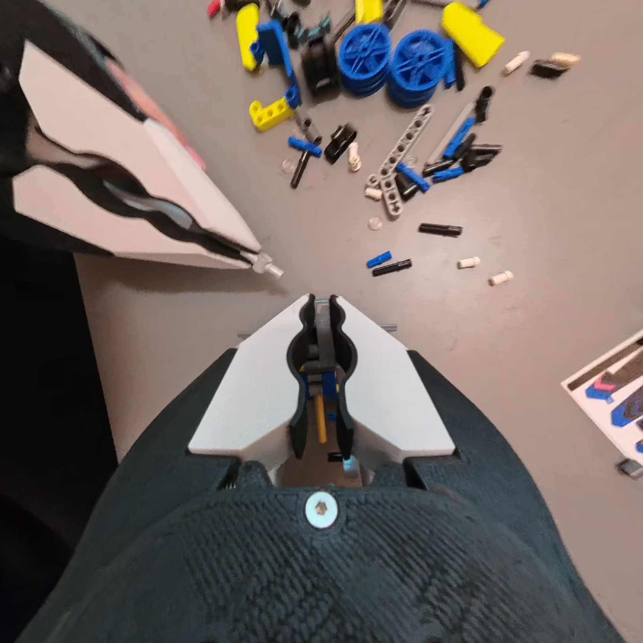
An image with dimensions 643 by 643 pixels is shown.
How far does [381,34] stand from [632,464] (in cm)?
27.6

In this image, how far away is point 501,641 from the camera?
0.120ft

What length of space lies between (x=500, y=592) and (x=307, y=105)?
0.770ft

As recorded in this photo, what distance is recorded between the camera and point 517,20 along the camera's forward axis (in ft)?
0.502

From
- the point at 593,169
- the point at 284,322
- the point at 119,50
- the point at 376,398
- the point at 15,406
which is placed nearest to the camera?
the point at 376,398

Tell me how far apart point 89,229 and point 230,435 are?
124 mm

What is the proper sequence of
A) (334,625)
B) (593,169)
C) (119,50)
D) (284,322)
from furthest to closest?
(119,50), (593,169), (284,322), (334,625)

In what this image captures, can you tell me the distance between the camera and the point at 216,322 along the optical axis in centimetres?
20.0

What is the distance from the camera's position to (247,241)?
0.134 metres

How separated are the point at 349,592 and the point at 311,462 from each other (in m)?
0.158

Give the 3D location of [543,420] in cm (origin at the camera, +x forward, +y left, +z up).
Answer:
(15.7, -12.9, -5.8)

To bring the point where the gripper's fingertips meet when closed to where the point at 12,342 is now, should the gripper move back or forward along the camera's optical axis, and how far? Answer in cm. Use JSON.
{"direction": "forward", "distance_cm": 3.6}

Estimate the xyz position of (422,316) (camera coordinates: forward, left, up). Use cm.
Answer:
(17.0, -6.4, 0.3)

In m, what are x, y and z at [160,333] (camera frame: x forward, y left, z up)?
(0.210, 0.125, -0.010)

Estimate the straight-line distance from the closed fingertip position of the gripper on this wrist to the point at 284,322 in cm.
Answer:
4.9

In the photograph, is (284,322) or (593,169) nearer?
(284,322)

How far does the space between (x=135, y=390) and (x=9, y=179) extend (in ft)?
0.510

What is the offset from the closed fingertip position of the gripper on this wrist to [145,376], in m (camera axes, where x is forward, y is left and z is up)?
(0.062, 0.140, -0.058)

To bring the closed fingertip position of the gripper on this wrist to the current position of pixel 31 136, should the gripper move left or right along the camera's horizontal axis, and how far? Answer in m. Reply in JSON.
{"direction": "left", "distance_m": 0.127}

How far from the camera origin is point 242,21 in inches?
7.08

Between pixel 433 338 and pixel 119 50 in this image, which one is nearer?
pixel 433 338

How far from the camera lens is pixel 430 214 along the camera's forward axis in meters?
0.167

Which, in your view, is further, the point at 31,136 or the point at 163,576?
the point at 31,136

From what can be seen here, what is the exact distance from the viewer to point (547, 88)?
0.151 metres

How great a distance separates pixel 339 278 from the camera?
0.180 m

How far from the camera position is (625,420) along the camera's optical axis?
0.148m

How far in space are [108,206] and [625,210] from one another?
263 mm
